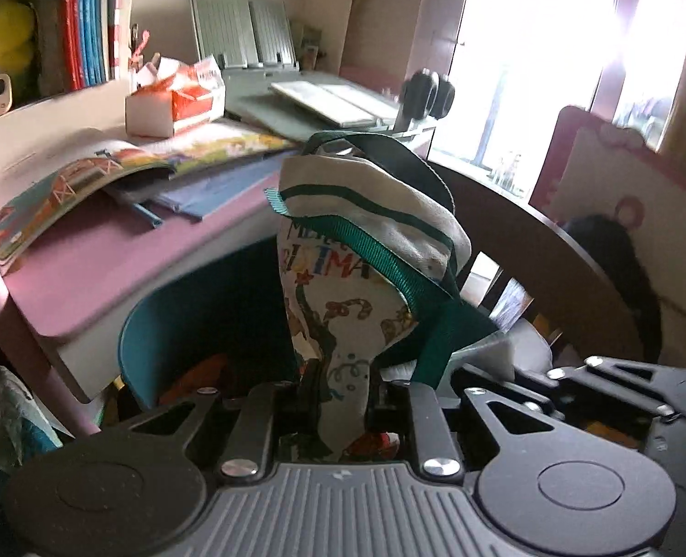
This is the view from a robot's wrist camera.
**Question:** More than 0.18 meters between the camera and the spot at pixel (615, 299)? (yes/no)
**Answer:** Yes.

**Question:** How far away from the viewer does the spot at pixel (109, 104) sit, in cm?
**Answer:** 39.5

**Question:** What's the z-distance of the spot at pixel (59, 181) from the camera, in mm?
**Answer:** 229

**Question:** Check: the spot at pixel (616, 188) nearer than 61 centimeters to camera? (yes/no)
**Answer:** No.

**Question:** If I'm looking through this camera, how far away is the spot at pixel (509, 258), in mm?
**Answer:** 357

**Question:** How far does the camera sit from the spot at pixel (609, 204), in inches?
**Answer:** 31.4

